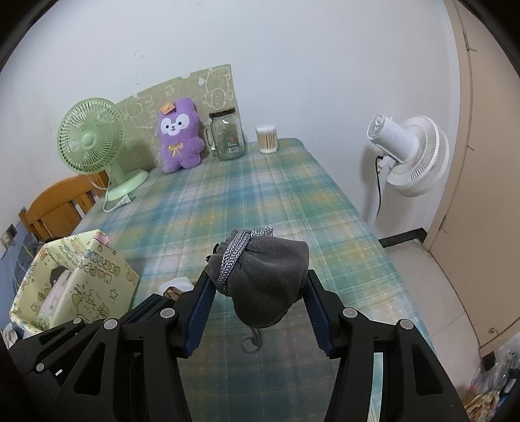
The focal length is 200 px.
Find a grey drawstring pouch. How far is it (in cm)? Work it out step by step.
Location: (270, 276)
Endpoints: (237, 230), (289, 308)
Size in pixels = sqrt((289 - 237)^2 + (308 - 230)^2) = 94 px
Real size: about 5.0 cm
Distance = focal length * real size / size in pixels = 200 * 5.0 / 94 = 10.6 cm
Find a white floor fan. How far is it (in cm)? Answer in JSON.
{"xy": [409, 156], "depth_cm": 45.3}
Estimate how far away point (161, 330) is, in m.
0.062
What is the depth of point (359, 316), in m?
0.070
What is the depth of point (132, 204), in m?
0.436
